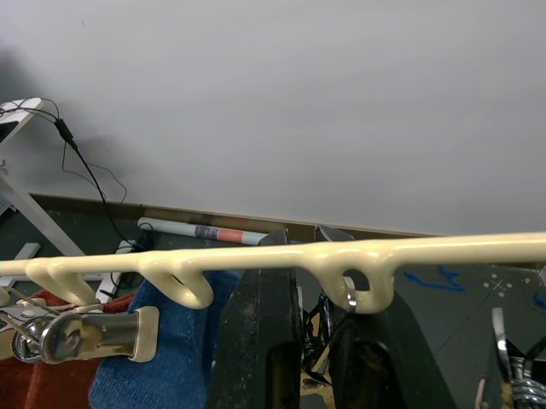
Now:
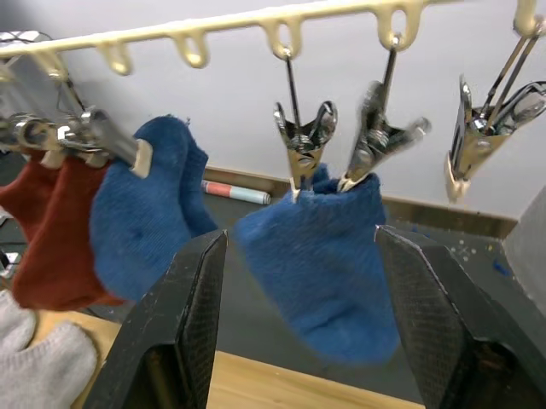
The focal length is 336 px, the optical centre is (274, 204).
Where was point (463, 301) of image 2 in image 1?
on the gripper
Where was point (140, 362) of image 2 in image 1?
on the gripper
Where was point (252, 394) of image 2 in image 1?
out of view
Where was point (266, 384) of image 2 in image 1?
out of view
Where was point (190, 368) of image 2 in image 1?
on the gripper
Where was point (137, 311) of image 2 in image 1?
on the gripper
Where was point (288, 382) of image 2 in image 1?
out of view
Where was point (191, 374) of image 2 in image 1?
on the gripper
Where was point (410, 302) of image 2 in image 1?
on the gripper
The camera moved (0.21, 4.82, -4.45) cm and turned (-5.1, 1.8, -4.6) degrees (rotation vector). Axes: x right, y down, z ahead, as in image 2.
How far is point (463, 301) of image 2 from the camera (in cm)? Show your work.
Match in image 1: it moves with the camera, so can't triangulate
Depth by eye ~ 6.5 cm
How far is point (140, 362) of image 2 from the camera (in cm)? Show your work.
Match in image 1: it moves with the camera, so can't triangulate
Depth by eye ~ 5.7 cm
